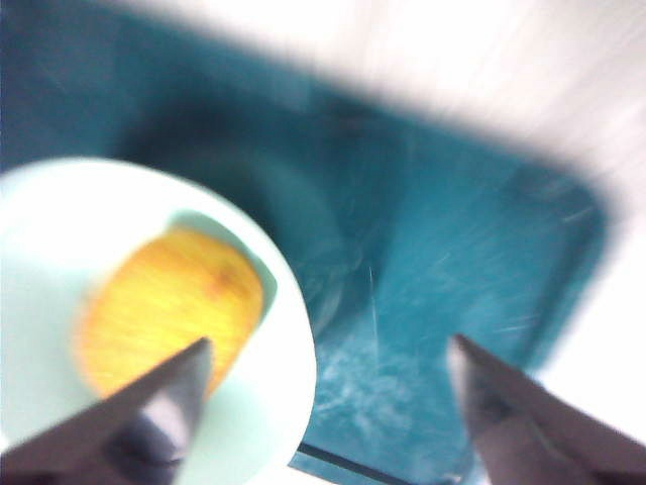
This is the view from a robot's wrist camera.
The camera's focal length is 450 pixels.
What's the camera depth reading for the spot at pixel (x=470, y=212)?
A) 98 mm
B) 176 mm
B
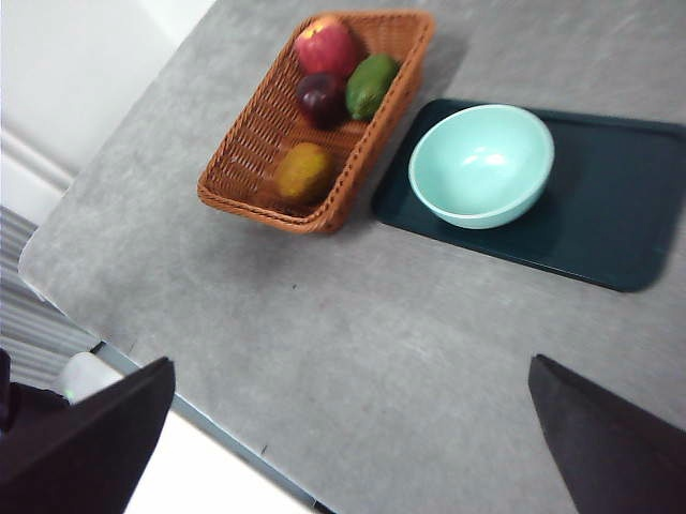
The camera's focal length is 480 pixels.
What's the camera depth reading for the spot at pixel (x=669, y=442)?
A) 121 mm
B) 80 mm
B
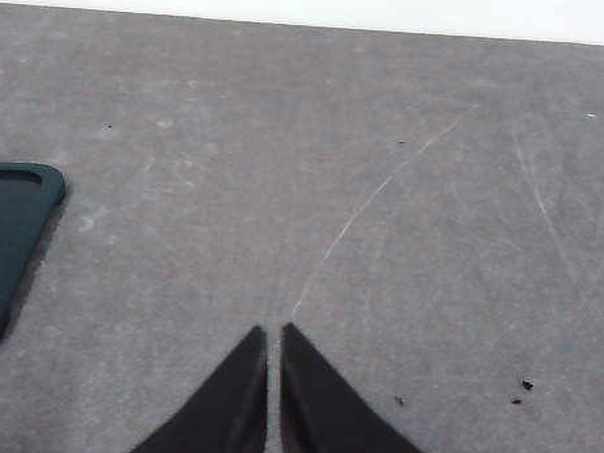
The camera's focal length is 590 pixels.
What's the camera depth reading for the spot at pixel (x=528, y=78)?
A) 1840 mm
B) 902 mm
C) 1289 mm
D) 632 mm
D
